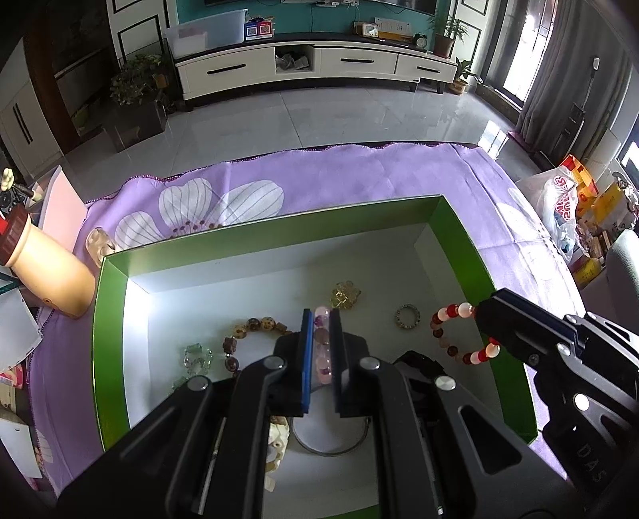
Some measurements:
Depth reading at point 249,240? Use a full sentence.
In camera coordinates, point 249,240 has a depth of 16.7 centimetres.
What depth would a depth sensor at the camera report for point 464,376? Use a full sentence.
The depth of point 464,376 is 16.4 centimetres.
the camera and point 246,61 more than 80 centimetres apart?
yes
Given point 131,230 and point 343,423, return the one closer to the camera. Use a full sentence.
In the depth comparison of point 131,230 and point 343,423, the closer one is point 343,423.
